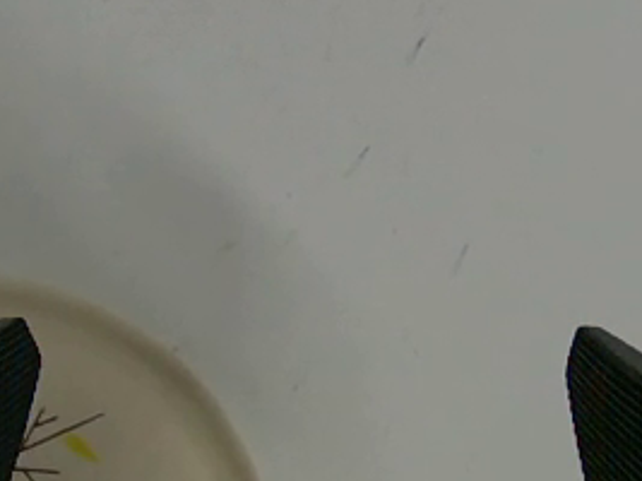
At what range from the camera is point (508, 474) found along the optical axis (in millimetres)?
388

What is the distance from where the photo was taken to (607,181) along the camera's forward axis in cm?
44.0

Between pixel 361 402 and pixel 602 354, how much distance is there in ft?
0.73

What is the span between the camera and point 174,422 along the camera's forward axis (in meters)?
0.30

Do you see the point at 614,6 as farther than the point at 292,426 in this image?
Yes

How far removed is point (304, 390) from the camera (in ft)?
1.09

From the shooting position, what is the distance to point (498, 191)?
0.40 metres

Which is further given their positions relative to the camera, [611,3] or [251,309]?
[611,3]

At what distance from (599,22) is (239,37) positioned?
0.20m

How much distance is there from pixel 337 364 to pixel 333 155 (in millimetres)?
76

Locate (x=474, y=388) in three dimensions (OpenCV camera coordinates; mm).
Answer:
(62, 60, 380)

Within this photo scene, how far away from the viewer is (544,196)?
0.41 m

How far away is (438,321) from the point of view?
1.218ft

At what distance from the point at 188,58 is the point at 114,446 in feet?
0.42

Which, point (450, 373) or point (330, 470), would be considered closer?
point (330, 470)

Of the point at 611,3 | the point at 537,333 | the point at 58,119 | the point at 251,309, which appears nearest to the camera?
the point at 58,119

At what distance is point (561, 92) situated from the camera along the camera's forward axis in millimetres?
423

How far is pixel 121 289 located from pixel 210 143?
0.06 metres

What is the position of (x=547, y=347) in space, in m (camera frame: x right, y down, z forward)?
(0.097, 0.046, 0.404)

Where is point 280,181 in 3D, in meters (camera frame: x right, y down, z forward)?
(-0.014, -0.021, 0.332)

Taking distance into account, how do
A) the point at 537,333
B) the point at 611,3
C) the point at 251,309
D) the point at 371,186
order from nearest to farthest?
the point at 251,309
the point at 371,186
the point at 537,333
the point at 611,3

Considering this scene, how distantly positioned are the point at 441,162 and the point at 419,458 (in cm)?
11.6

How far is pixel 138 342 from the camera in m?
0.29
